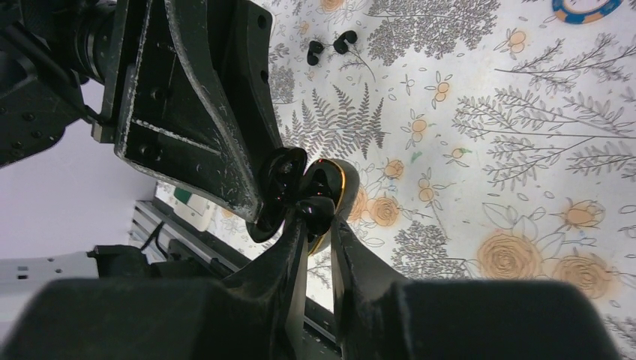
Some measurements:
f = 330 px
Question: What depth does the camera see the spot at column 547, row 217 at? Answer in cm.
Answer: 21.6 cm

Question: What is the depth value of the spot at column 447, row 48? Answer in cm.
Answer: 27.4 cm

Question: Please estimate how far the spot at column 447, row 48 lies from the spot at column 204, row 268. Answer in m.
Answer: 0.424 m

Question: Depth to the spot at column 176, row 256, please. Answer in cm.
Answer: 53.6 cm

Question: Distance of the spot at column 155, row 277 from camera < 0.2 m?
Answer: No

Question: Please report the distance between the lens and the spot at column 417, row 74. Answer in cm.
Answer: 29.0 cm

